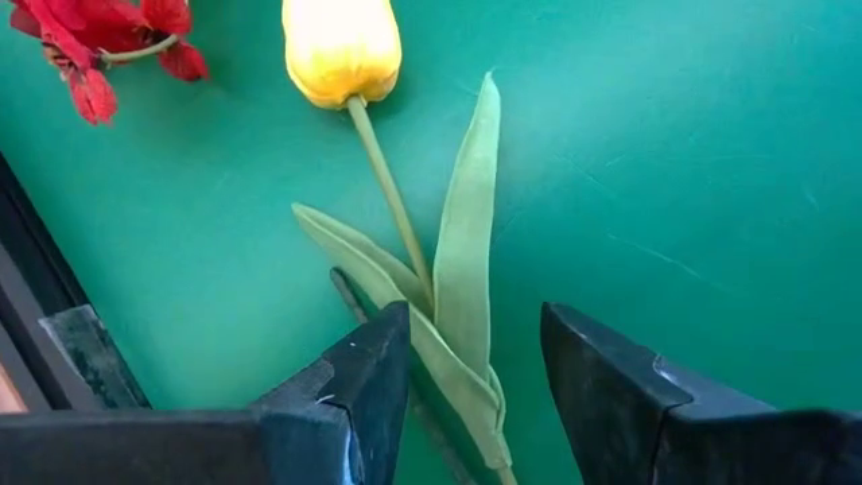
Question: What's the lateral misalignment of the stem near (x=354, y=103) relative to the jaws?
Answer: I'd say 3.4 cm to the left.

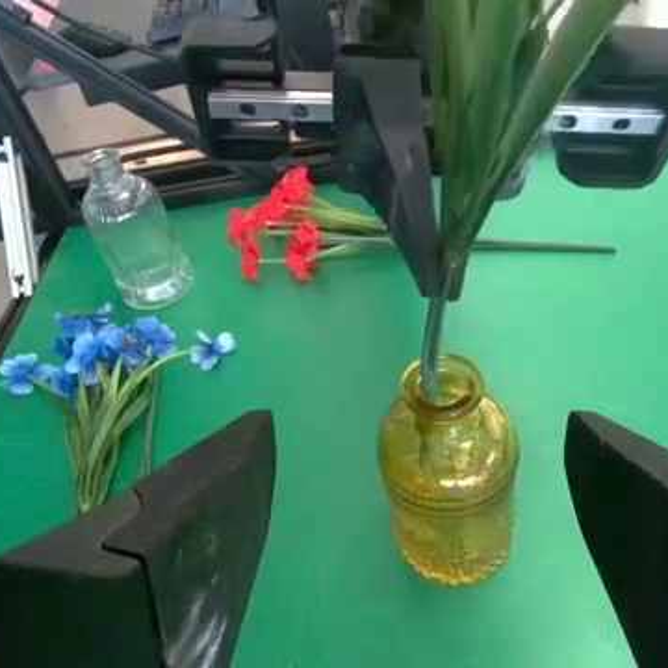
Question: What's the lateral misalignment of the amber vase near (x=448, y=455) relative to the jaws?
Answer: I'd say 2.2 cm to the right.

